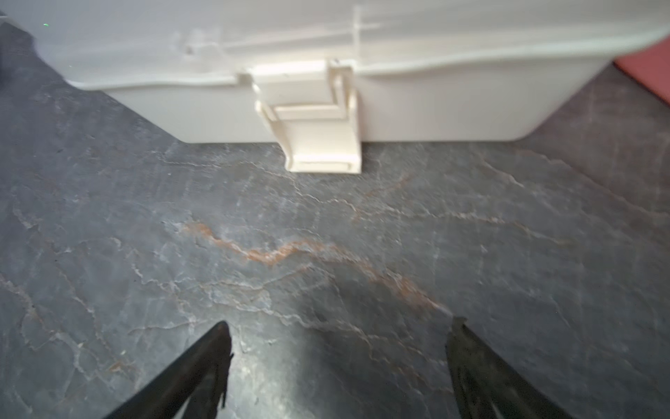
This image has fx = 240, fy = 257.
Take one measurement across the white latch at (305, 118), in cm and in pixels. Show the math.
True span ≈ 4.7 cm
Opposite edges: (264, 122), (357, 115)
Span in the image = √((357 - 264)² + (122 - 115)²) = 93 px
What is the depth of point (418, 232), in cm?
13.5
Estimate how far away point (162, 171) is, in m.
0.18
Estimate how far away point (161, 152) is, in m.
0.19
